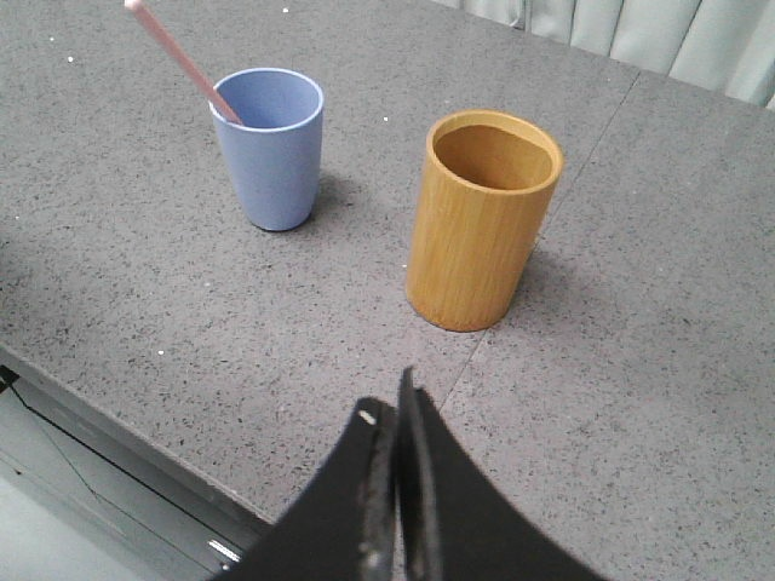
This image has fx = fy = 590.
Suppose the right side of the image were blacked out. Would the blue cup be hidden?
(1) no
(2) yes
(1)
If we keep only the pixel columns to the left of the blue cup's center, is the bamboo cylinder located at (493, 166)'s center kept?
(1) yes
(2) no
(2)
